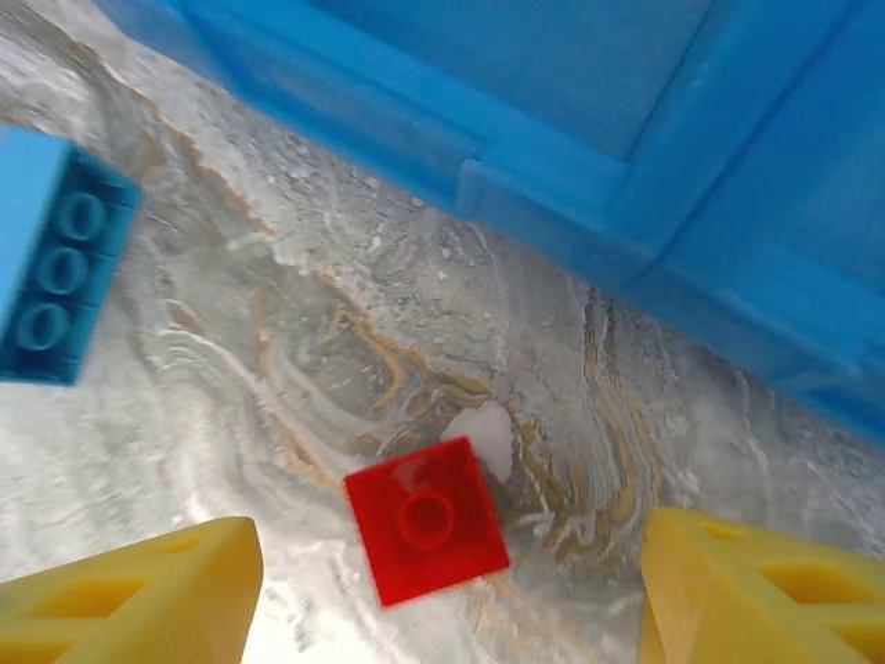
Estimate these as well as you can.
the small red brick at column 427, row 520 width across (centimeters) = 3.2
camera-to-small red brick at column 427, row 520 distance (centimeters) = 12.8
the blue brick at column 49, row 270 ↔ the small red brick at column 427, row 520 distance (centimeters) = 11.9
the blue brick at column 49, row 270 depth from viewpoint (centimeters) = 14.2
